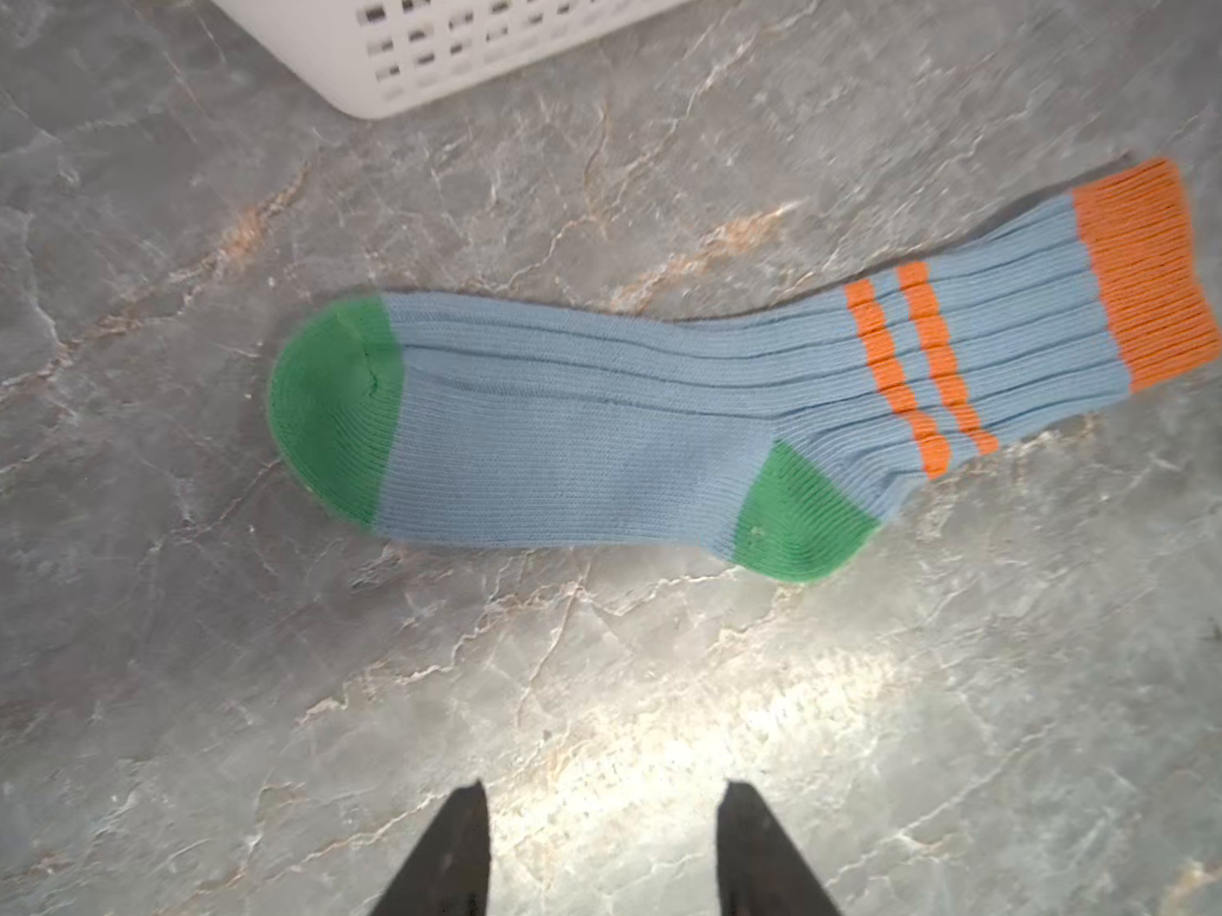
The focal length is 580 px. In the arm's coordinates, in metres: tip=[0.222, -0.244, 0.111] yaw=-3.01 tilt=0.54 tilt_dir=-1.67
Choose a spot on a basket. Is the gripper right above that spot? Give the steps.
Basket: pixel (384, 41)
Where the gripper would land: (548, 672)
Error right in the image ≈ -0.045 m
Error up in the image ≈ 0.158 m
Image right, in the arm's axes = (cos(yaw), sin(yaw)) = (cos(-3.01), sin(-3.01)) = (-0.991, -0.131)
Image up, in the arm's axes = (-sin(yaw), cos(yaw)) = (0.131, -0.991)
Move = error right × image right + error up × image up = -0.045 × (-0.991, -0.131) + 0.158 × (0.131, -0.991) = (0.065, -0.151) m
Target = tip + move = (0.222, -0.244) + (0.065, -0.151) = (0.287, -0.395) m
Distance to move = √(0.065² + (-0.151)²) = 0.164 m
Lined up (within 0.02 m)? 0.164 ≥ 0.02, so no
